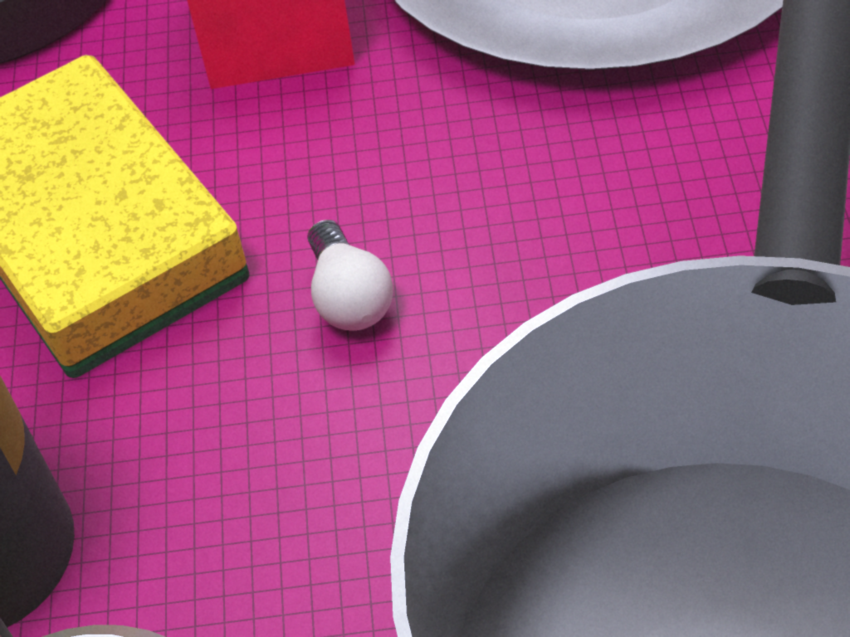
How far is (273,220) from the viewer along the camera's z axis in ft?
1.761

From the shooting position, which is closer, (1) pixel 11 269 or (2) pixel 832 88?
(2) pixel 832 88

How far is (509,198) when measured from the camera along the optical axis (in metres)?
0.534

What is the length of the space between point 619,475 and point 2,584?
0.181 meters

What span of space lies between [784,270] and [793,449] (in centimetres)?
7.9

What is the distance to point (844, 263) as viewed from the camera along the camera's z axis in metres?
0.505

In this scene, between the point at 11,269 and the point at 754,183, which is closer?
the point at 11,269

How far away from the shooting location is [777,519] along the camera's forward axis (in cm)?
44.6

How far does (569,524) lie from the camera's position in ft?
1.477

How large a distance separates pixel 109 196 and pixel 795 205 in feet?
0.762

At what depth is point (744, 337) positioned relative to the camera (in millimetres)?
410

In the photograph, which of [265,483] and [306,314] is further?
[306,314]

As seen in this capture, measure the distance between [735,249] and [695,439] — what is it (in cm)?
9.0

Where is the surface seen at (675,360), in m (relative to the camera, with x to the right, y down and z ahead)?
(0.068, 0.011, 0.418)

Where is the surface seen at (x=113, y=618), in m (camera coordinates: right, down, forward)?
(-0.091, 0.088, 0.449)

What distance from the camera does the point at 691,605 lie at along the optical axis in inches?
16.99

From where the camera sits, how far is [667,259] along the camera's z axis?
51.2 centimetres
